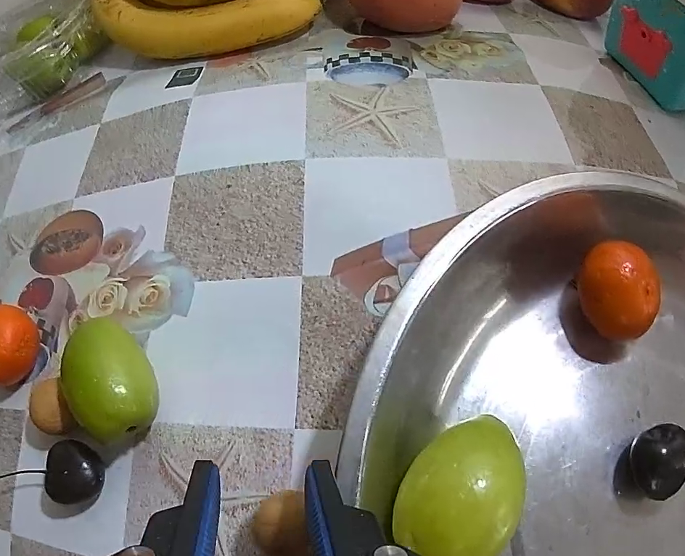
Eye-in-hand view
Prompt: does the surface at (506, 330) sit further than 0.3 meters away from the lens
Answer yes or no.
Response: no

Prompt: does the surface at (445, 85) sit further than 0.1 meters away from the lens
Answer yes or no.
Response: yes

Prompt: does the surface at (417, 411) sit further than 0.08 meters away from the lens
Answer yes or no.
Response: yes

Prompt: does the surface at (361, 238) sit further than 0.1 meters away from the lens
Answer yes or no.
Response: yes

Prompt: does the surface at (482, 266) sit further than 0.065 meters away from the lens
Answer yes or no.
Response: yes

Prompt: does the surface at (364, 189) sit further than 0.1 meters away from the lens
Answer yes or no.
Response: yes

